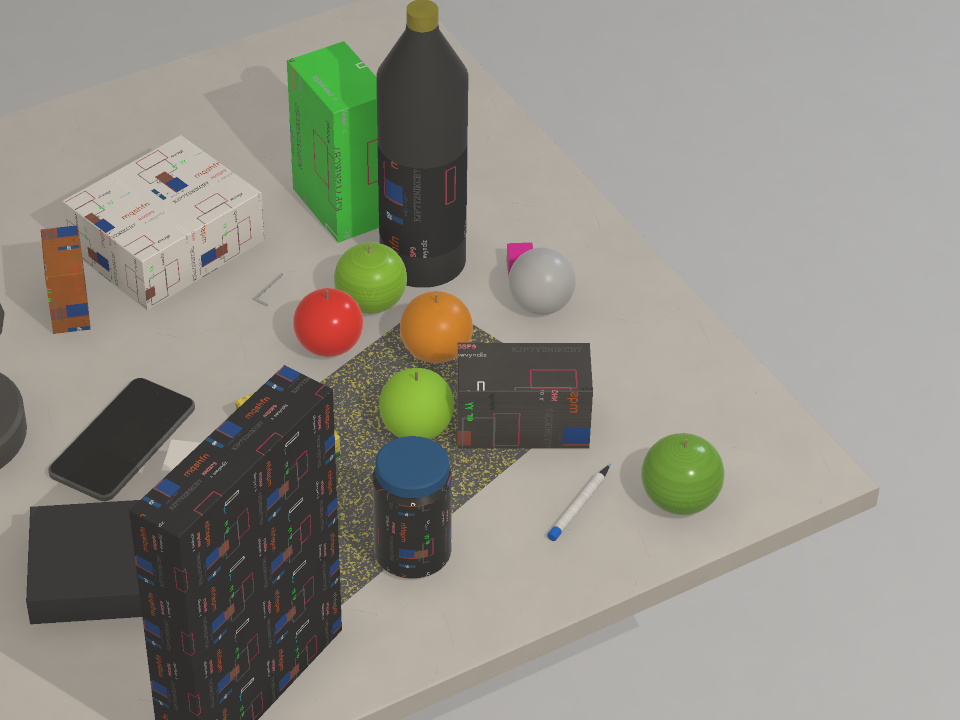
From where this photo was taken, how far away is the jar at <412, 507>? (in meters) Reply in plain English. In camera coordinates, the jar at <412, 507> has a depth of 2.12 m.
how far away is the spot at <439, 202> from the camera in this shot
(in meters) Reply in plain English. The camera sees the spot at <439, 202> at a depth of 2.40 m.
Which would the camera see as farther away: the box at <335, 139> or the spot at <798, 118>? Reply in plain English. Checking the box at <335, 139> against the spot at <798, 118>, the farther from the camera turns out to be the spot at <798, 118>.
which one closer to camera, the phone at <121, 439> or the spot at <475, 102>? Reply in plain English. Between the phone at <121, 439> and the spot at <475, 102>, the one more in the foreground is the phone at <121, 439>.
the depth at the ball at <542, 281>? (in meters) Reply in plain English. From the viewpoint of this photo, the ball at <542, 281> is 2.40 m away.
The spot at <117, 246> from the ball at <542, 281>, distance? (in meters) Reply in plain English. The segment joining the spot at <117, 246> and the ball at <542, 281> has a length of 0.42 m.
